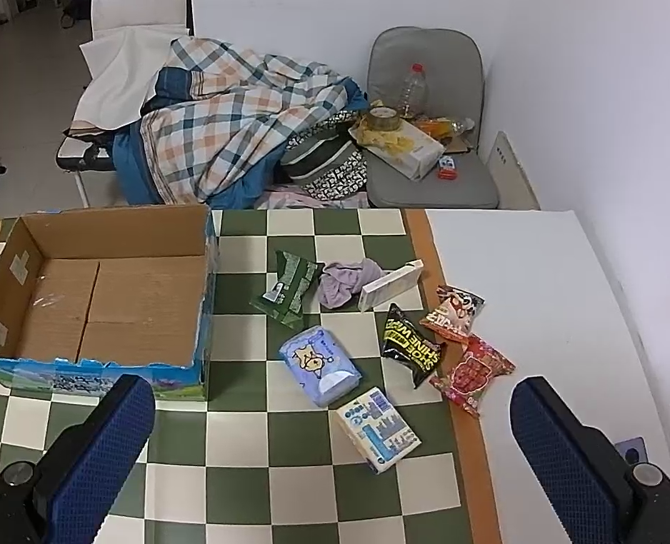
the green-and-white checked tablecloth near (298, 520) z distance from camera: 18.5 inches
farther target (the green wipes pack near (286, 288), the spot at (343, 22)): the spot at (343, 22)
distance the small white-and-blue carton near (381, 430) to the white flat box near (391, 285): 8.7 inches
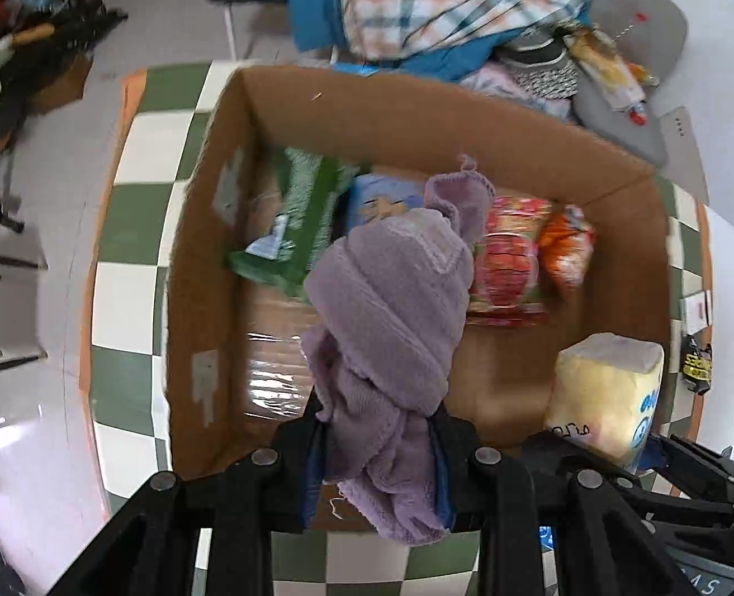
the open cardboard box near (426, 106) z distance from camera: 7.5 inches
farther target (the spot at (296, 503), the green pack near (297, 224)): the green pack near (297, 224)
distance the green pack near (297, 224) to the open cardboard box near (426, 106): 4.4 inches
